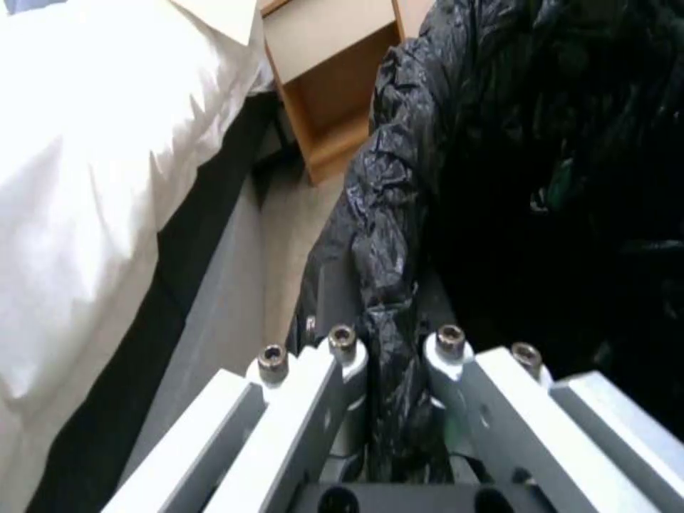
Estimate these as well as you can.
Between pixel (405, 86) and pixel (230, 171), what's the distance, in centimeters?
75.6 cm.

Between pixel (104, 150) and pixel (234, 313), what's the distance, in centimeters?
32.5 cm.

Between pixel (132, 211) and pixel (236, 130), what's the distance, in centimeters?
54.6 cm.

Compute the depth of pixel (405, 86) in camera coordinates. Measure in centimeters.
11.8 cm.

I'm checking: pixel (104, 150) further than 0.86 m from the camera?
Nope.

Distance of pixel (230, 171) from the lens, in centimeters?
81.2 cm.

